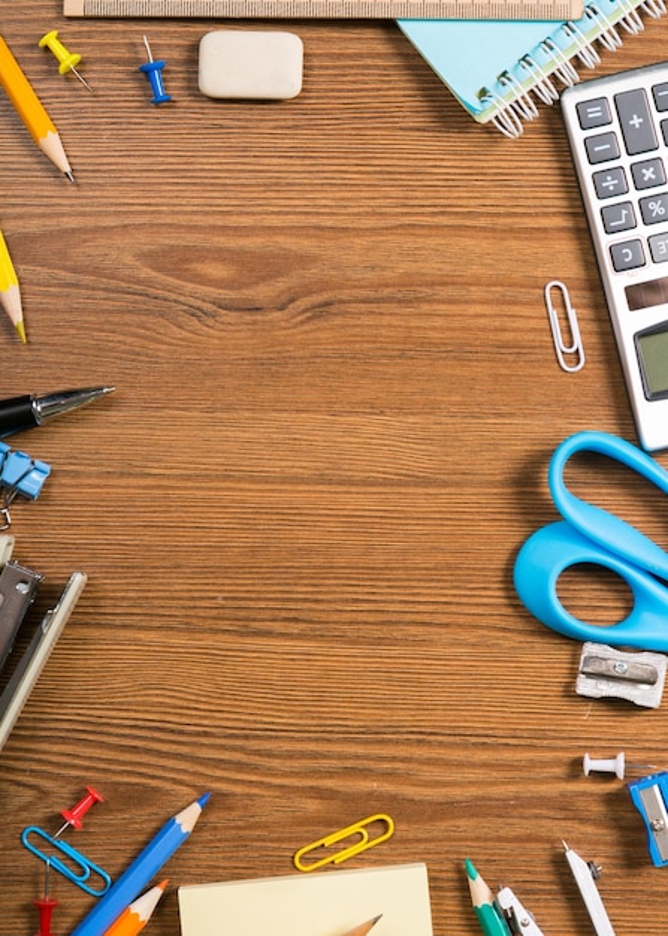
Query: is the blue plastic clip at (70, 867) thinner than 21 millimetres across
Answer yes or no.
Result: yes
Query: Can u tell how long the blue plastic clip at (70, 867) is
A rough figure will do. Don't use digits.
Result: thirty-two millimetres
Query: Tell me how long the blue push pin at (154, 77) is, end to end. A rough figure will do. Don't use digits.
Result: twenty-two millimetres
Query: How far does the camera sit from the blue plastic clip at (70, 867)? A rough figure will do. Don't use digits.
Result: five hundred thirty-nine millimetres
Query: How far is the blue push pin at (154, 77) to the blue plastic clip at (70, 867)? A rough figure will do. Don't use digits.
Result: two hundred forty-nine millimetres
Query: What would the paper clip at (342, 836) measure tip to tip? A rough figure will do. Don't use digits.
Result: thirty-three millimetres
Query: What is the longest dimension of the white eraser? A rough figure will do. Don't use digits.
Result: thirty-two millimetres
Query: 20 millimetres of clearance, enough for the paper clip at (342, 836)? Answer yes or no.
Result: yes
